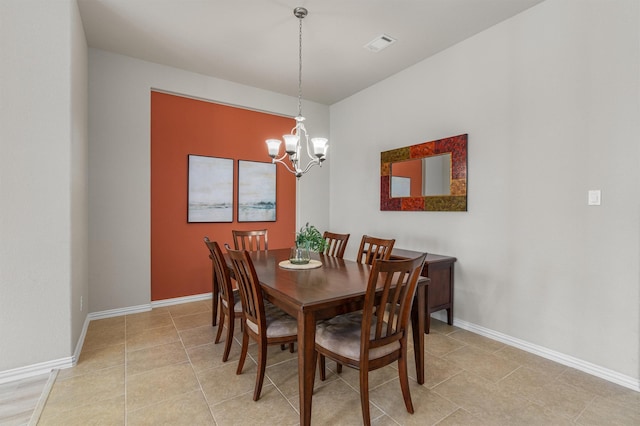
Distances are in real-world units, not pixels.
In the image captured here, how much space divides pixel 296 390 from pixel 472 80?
3173mm

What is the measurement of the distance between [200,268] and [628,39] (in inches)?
179

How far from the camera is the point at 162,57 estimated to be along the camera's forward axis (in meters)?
3.52

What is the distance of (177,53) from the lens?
11.2ft

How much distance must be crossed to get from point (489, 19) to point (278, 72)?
232 centimetres

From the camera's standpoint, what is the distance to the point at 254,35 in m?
3.08

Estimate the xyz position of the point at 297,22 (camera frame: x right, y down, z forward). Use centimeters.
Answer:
(-21, -176, 287)

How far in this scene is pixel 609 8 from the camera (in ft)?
7.29

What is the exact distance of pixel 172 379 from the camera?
2.19m

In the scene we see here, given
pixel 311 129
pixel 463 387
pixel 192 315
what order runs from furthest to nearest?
pixel 311 129, pixel 192 315, pixel 463 387

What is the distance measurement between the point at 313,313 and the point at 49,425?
1.60 meters

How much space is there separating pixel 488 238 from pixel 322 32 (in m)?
2.54

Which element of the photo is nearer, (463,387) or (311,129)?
(463,387)

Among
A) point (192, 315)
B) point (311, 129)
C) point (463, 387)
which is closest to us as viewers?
point (463, 387)

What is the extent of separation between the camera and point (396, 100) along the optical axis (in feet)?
12.9

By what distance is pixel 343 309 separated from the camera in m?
1.77

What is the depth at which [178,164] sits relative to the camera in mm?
3875

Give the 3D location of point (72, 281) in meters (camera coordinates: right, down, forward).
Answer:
(-1.92, 0.53, 2.42)

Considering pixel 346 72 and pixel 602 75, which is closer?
pixel 602 75

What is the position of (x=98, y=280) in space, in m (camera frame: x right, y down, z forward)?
(-2.39, 0.73, 3.36)

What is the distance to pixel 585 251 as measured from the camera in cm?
233

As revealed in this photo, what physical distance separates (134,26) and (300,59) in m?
1.63

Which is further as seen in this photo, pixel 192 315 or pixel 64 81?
pixel 192 315
